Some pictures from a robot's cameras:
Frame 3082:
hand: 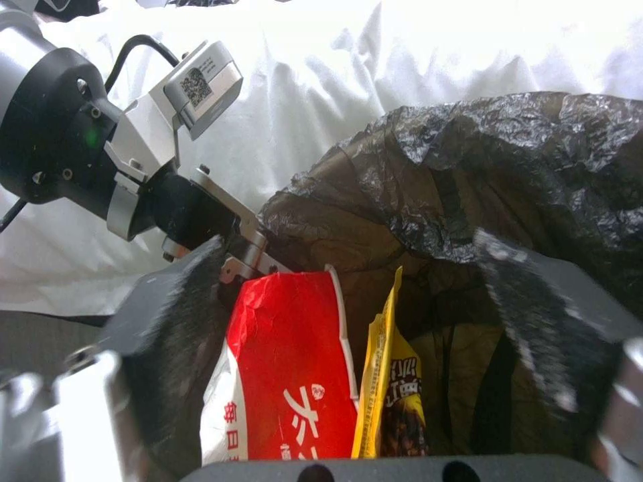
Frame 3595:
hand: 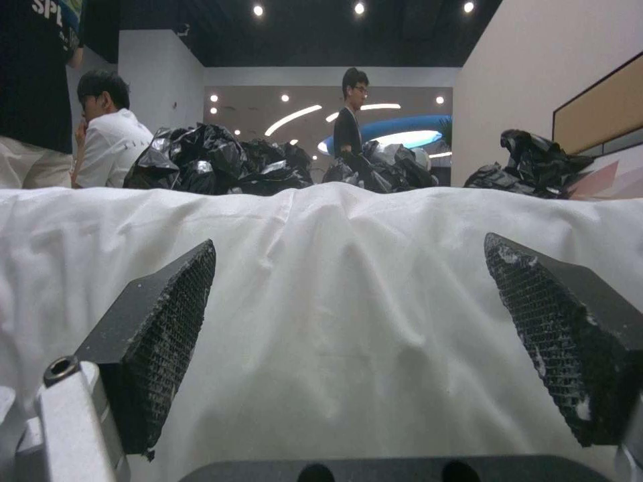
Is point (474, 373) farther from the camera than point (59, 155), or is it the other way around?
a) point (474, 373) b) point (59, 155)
b)

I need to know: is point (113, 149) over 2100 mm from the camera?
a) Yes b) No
b)

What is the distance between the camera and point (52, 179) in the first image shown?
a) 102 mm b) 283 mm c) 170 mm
c)

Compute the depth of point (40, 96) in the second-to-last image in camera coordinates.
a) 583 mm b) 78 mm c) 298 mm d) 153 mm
d)

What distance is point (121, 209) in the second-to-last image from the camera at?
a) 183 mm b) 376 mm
a)

